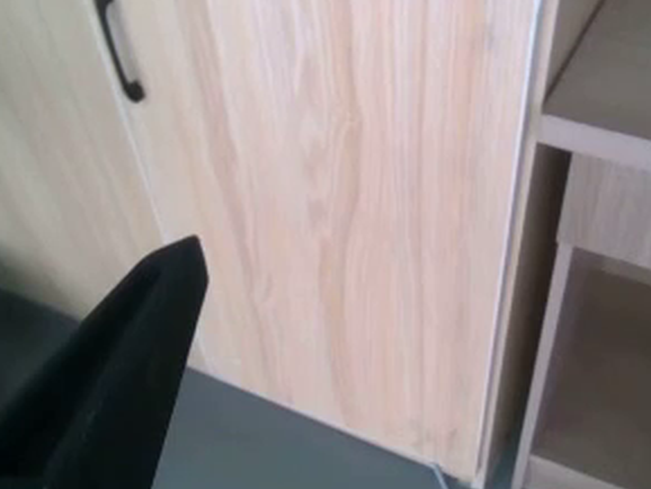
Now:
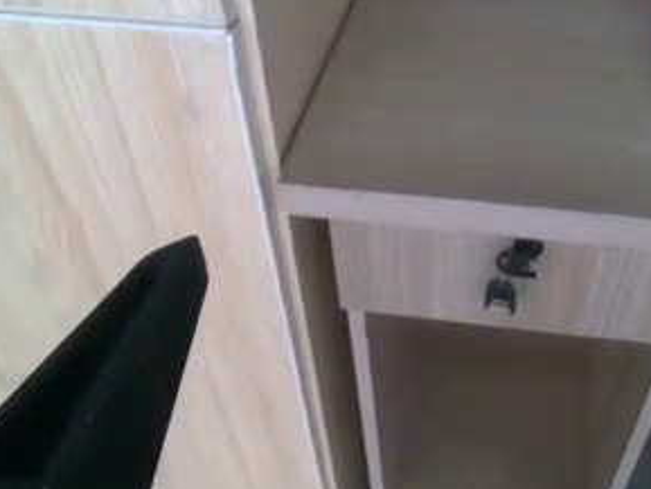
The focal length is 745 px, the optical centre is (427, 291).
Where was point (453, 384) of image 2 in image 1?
[610, 357]
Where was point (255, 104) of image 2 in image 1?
[540, 44]
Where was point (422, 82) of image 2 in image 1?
out of view
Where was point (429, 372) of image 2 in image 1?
[588, 343]
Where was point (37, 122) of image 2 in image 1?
[358, 32]
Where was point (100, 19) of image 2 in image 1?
out of view
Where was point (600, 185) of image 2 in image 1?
out of view
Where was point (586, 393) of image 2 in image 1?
out of view
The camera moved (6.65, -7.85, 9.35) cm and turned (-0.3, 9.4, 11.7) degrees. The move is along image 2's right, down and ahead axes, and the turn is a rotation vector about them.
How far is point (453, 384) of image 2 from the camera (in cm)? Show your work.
Match in image 1: (610, 357)
Lens distortion: small
Without the rotation = (610, 357) rotated by (0.3, -9.4, -11.7) degrees = (494, 326)
Shift in y = 326 - 384 = -58 px
Pixels from centre = 326 - 291 = 35 px
Depth = (focal length * move down - pixels from centre * move ahead) / shift = (745 * (-7.85) - 35 * 9.35) / (-58) = (-5848.25 - 327.25) / (-58) = -6175.5 / (-58) = 106.5 cm
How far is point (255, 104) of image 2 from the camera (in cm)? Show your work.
Match in image 1: (540, 44)
Lens distortion: small
Without the rotation = (540, 44) rotated by (0.3, -9.4, -11.7) degrees = (365, 36)
Shift in x = 365 - 255 = 110 px
Pixels from centre = 365 - 427 = -62 px
Depth = (focal length * move right - pixels from centre * move ahead) / shift = (745 * 6.65 - (-62) * 9.35) / 110 = (4954.25 - (-579.7)) / 110 = 5533.95 / 110 = 50.3 cm
